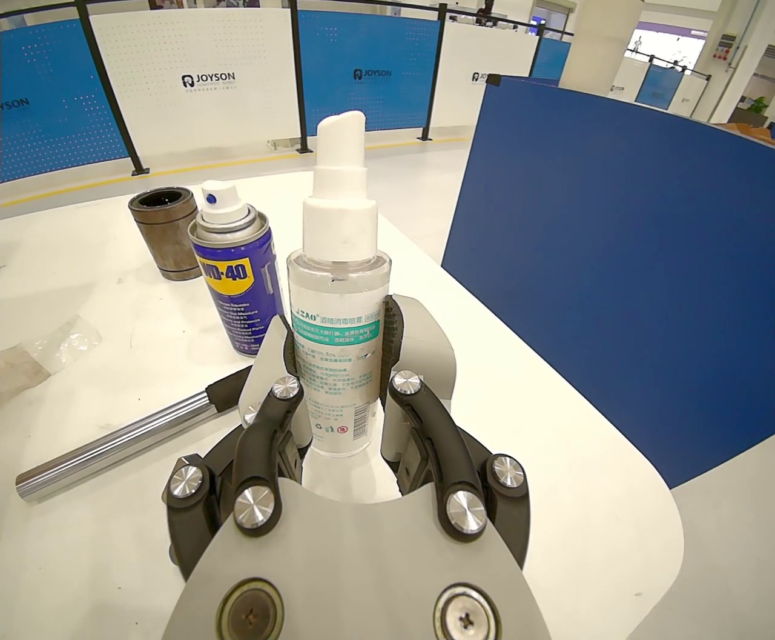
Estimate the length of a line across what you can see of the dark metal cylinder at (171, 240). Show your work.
True size: about 8.4 cm
Opposite edges: (157, 188), (182, 280)
Size in the image = sqrt((182 - 157)^2 + (280 - 188)^2) = 95 px
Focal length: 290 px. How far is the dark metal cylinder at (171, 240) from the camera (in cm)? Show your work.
Distance = focal length * true size / size in the image = 290 * 8.4 / 95 = 25.6 cm
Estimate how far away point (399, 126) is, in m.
2.84
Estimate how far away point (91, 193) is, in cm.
185.6
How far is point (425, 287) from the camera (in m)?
0.28
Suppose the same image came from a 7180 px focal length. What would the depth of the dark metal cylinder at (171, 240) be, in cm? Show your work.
Distance = focal length * true size / size in the image = 7180 * 8.4 / 95 = 634.9 cm
